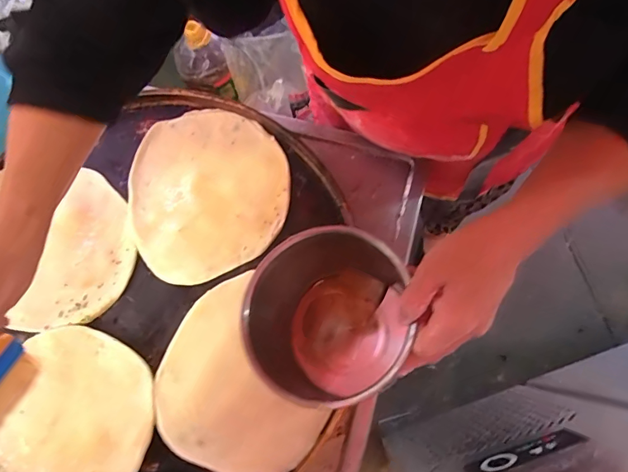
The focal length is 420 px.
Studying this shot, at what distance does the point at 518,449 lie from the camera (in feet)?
1.96

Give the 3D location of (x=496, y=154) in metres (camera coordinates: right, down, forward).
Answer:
(0.224, -0.100, 0.513)

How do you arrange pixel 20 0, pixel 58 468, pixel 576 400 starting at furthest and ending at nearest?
pixel 20 0, pixel 576 400, pixel 58 468

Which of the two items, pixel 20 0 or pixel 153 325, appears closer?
pixel 153 325

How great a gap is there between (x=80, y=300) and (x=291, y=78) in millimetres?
911

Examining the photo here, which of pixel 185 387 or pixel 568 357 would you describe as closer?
pixel 185 387

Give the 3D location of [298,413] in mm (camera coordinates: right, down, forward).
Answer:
(-19, 210, 497)

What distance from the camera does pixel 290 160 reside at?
0.58 metres

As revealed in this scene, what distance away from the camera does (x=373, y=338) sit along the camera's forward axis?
0.45m

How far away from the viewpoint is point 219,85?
1.24 m

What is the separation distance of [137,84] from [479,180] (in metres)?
0.46

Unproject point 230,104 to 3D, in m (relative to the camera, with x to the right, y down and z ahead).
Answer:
(-0.118, -0.185, 0.591)

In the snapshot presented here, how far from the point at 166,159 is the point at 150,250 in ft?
0.43

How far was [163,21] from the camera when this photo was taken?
1.253 ft

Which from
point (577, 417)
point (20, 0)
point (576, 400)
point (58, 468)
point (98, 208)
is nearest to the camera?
point (58, 468)

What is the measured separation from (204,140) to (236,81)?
2.395 ft

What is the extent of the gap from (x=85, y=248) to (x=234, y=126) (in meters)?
0.27

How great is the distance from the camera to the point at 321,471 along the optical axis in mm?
523

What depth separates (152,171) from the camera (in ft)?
1.94

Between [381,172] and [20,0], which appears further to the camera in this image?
[20,0]

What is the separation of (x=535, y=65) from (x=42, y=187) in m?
0.38

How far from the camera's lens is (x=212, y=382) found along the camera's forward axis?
50.8cm

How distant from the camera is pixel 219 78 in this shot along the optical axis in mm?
1205
